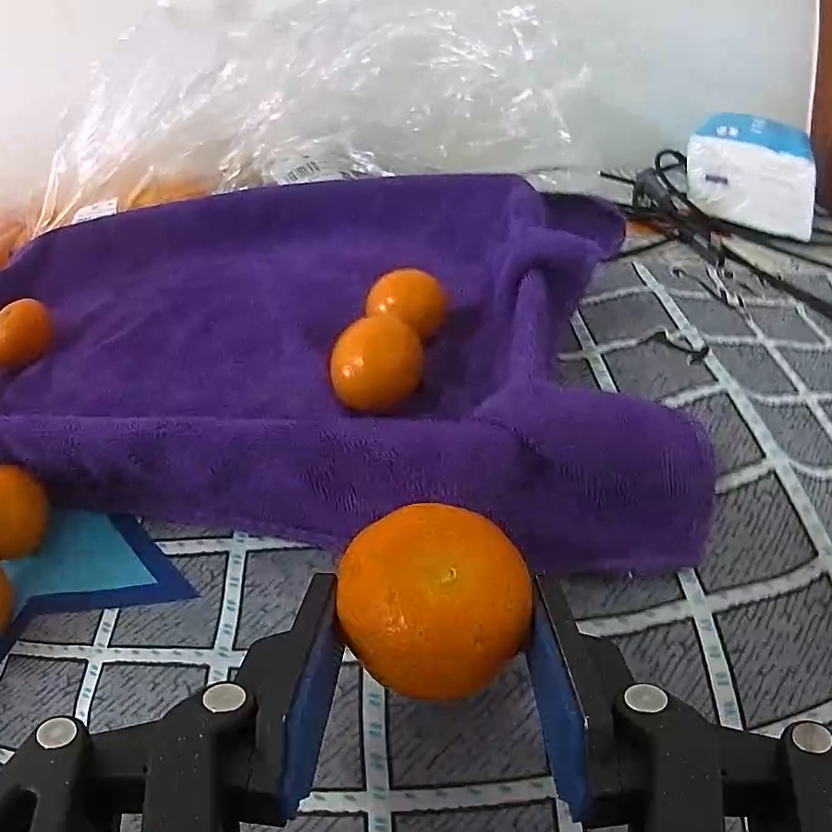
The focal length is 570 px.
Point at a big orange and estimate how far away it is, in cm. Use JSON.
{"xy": [431, 585], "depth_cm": 9.9}
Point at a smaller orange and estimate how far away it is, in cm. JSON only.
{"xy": [19, 335], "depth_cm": 23.6}
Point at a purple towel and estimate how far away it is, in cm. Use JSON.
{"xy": [179, 397], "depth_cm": 21.4}
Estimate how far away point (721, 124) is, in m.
0.317
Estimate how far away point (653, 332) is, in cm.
21.9
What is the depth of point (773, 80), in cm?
37.3
